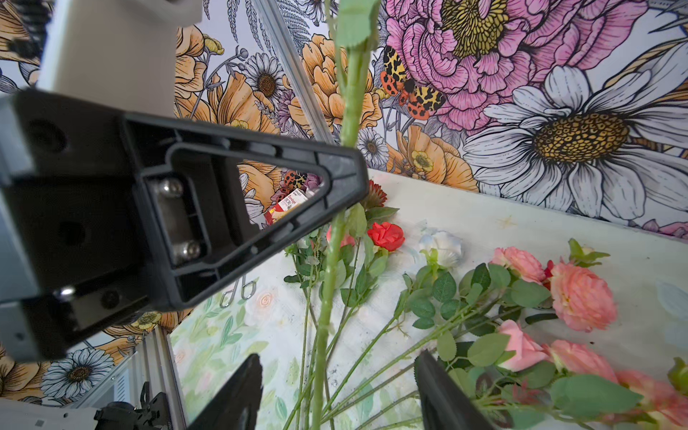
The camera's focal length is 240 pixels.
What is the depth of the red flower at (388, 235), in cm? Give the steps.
Real size ~ 7.0 cm
Endpoints: (371, 228), (403, 242)
Apparent size = sqrt((403 - 371)**2 + (242 - 228)**2) = 35 px
Distance from the camera = focal length * real size / apparent size = 240 * 7.0 / 35 = 48.0 cm
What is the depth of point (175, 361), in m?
0.548
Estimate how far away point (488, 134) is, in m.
0.453
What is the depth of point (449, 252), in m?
0.417
